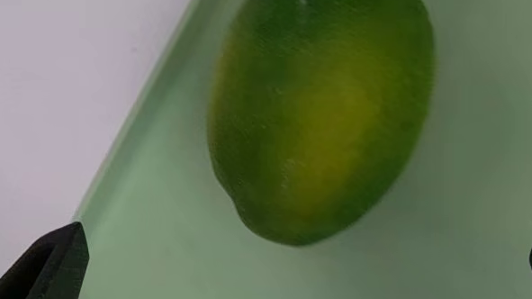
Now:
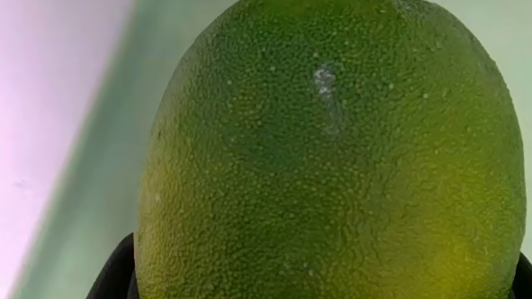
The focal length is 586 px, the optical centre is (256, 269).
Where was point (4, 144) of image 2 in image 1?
[129, 14]
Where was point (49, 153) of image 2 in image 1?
[164, 25]
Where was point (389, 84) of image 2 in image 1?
moved
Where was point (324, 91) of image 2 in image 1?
moved
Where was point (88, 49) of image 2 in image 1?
out of view
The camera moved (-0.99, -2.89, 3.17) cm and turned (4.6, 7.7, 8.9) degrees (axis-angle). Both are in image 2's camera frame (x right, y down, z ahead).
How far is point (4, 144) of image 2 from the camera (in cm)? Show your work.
In image 1: (129, 14)
Lens distortion: small
With the camera's turn undone = (129, 14) rotated by (-4.6, -7.7, -8.9) degrees = (14, 87)
Disparity in y = 87 - 144 = -57 px
Pixels from centre = 87 - 269 = -182 px
Depth = (focal length * move down - pixels from centre * move ahead) / disparity = (586 * (-2.89) - (-182) * 3.17) / (-57) = (-1693.54 - (-576.94)) / (-57) = -1116.6 / (-57) = 19.6 cm
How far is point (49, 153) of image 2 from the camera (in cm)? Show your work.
In image 1: (164, 25)
Lens distortion: small
With the camera's turn undone = (164, 25) rotated by (-4.6, -7.7, -8.9) degrees = (51, 94)
Disparity in y = 94 - 153 = -59 px
Pixels from centre = 94 - 269 = -175 px
Depth = (focal length * move down - pixels from centre * move ahead) / disparity = (586 * (-2.89) - (-175) * 3.17) / (-59) = (-1693.54 - (-554.75)) / (-59) = -1138.79 / (-59) = 19.3 cm
